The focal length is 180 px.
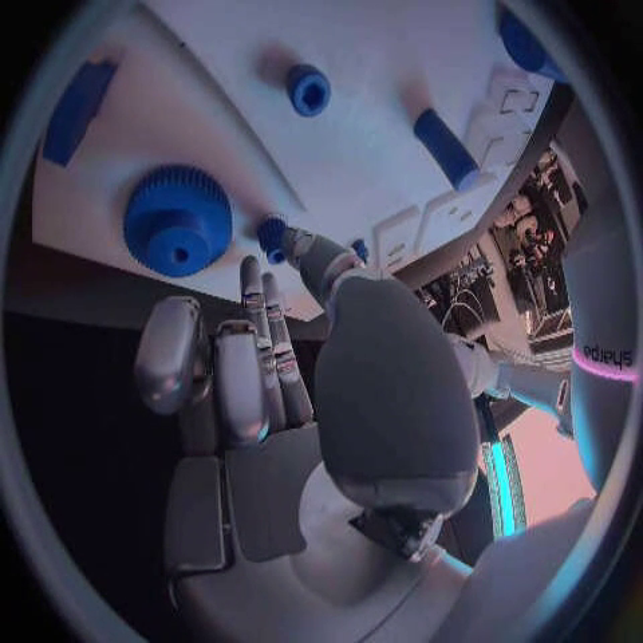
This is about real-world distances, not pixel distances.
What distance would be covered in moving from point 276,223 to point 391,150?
8.6 centimetres

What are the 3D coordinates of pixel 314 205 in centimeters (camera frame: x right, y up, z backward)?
(-0.2, 6.4, -11.5)

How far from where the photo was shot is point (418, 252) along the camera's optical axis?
0.258 meters

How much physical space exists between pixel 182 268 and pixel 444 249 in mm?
433

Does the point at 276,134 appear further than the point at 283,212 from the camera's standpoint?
No

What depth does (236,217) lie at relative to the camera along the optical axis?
0.099 metres

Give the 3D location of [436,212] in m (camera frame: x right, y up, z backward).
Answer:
(0.133, 0.098, -0.161)

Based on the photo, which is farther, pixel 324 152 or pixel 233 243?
pixel 233 243

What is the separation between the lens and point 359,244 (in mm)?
179

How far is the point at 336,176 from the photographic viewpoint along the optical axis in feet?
0.325

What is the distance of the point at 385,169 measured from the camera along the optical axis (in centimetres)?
10.6

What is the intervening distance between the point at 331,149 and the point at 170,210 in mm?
86

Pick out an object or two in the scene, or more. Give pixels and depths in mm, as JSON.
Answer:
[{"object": "blue gear", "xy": [177, 221], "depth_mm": 63}, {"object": "blue rod", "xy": [444, 148], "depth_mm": 59}]

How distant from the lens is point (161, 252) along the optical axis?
67 mm

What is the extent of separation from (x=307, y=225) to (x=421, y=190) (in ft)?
0.375

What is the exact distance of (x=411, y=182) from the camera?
4.95 inches

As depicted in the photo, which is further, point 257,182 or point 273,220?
point 273,220

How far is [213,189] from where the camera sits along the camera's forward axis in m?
0.070
